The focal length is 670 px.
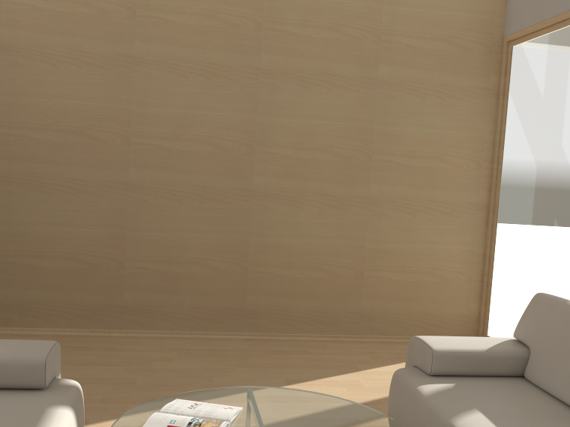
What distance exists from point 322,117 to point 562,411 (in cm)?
328

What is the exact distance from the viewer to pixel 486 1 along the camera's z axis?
225 inches

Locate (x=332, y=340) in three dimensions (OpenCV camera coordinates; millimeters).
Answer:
(408, 1089, 5667)

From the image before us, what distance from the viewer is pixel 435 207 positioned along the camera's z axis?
5.77m

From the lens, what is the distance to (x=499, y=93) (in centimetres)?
578

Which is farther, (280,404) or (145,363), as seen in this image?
(145,363)

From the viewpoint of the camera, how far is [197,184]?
5.44 meters

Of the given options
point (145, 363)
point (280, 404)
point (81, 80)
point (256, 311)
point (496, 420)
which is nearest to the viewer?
point (496, 420)

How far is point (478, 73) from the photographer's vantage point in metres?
5.75

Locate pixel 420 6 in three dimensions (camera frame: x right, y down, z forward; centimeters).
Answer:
(114, -175, 563)

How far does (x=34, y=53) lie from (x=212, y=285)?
2290mm

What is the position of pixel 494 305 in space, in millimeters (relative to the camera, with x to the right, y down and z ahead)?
(1807, 792, 5695)

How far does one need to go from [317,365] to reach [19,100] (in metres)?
3.06

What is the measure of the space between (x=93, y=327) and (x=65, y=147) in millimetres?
1461

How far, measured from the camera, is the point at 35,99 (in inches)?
205

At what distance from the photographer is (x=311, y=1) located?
18.0 ft

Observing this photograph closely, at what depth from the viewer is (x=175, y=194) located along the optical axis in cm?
541

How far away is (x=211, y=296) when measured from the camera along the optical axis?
18.1ft

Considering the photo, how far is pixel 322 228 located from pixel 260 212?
21.6 inches

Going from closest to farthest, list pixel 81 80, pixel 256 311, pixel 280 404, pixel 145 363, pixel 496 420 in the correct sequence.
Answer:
pixel 496 420 → pixel 280 404 → pixel 145 363 → pixel 81 80 → pixel 256 311

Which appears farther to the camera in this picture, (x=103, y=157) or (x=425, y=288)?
(x=425, y=288)

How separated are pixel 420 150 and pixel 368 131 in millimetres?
490

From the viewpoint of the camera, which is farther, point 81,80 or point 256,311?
point 256,311
